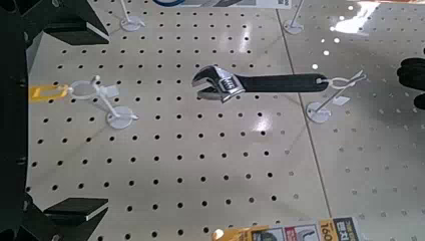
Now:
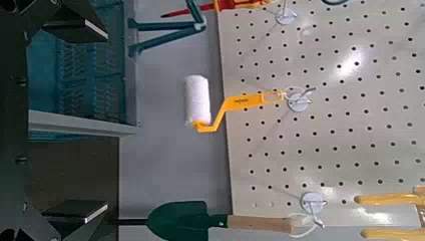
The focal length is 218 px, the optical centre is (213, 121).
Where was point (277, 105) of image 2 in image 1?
[92, 119]
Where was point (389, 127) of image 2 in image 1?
[224, 156]
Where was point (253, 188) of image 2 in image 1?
out of view
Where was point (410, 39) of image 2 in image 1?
[251, 66]
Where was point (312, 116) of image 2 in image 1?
[134, 137]
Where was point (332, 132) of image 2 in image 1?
[156, 160]
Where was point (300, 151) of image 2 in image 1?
[107, 183]
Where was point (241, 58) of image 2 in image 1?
[63, 58]
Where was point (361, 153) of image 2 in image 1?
[187, 188]
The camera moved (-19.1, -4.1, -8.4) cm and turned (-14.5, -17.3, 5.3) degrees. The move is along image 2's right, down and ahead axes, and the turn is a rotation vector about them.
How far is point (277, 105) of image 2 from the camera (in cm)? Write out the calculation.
Same point in image 1: (92, 119)
Lens distortion: small
Without the rotation = (92, 119) rotated by (14.5, 17.3, -5.3) degrees = (164, 73)
Disparity in x = 164 - 277 = -113 px
Pixels from centre = 164 - 213 = -49 px
Depth = (focal length · move right - pixels from centre · move ahead) / disparity = (218 · (-19.1) - (-49) · (-8.4)) / (-113) = (-4163.8 - 411.6) / (-113) = -4575.4 / (-113) = 40.5 cm
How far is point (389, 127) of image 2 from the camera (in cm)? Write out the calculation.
Same point in image 1: (224, 156)
Lens distortion: small
Without the rotation = (224, 156) rotated by (14.5, 17.3, -5.3) degrees = (294, 96)
Disparity in x = 294 - 389 = -95 px
Pixels from centre = 294 - 213 = 81 px
Depth = (focal length · move right - pixels from centre · move ahead) / disparity = (218 · (-19.1) - 81 · (-8.4)) / (-95) = (-4163.8 - (-680.4)) / (-95) = -3483.4 / (-95) = 36.7 cm
